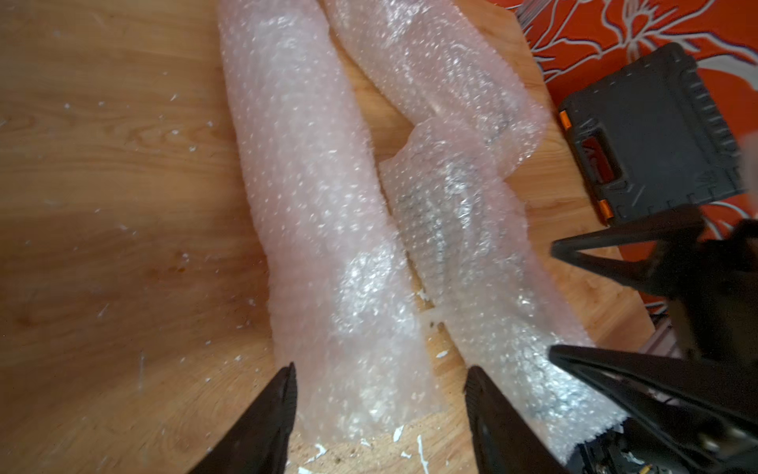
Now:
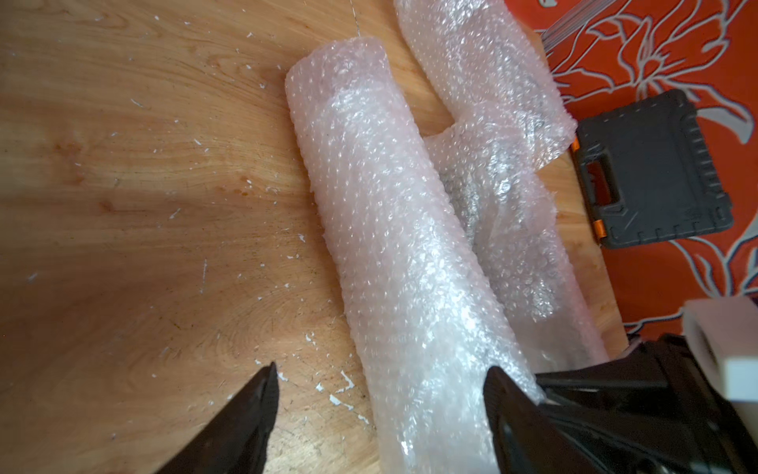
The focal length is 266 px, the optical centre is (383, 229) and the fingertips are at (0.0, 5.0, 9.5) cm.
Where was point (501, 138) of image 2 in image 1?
[453, 155]
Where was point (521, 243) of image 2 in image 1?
[491, 267]
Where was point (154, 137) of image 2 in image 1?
[73, 234]
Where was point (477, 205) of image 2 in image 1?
[441, 230]
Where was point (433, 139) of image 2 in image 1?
[388, 163]
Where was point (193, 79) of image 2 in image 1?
[112, 161]
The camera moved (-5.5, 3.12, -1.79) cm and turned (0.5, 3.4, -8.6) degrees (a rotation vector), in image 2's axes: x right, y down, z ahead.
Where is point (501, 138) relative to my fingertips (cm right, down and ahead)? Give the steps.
In image 1: (453, 155)
Lens distortion: small
Corrected for the turn = (453, 155) rotated by (-0.5, -3.4, 8.6) degrees = (446, 168)
Parallax in x = 446 - 501 = -55 px
Pixels from centre = 446 - 383 = 63 px
Depth = (focal length * move right - pixels from centre * move ahead) / parallax = (266 * (-5.5) - 63 * (-1.79)) / (-55) = (-1463 - (-112.77)) / (-55) = -1350.23 / (-55) = 24.5 cm
Right of the camera: about 10.9 cm
Down from the camera: about -7.9 cm
Offset = (right, down, depth) - fingertips = (10.9, -7.9, 24.5) - (0.0, 5.0, 9.5) = (10.9, -12.9, 15.0) cm
Between the fingers? no
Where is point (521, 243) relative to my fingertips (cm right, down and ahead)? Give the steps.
In image 1: (491, 267)
Lens distortion: small
Corrected for the turn = (491, 267) rotated by (-0.5, -3.4, 8.6) degrees = (466, 283)
Parallax in x = 466 - 521 = -55 px
Pixels from centre = 466 - 383 = 83 px
Depth = (focal length * move right - pixels from centre * move ahead) / parallax = (266 * (-5.5) - 83 * (-1.79)) / (-55) = (-1463 - (-148.57)) / (-55) = -1314.43 / (-55) = 23.9 cm
Right of the camera: about 12.5 cm
Down from the camera: about 1.1 cm
Offset = (right, down, depth) - fingertips = (12.5, 1.1, 23.9) - (0.0, 5.0, 9.5) = (12.5, -3.9, 14.4) cm
Between the fingers? no
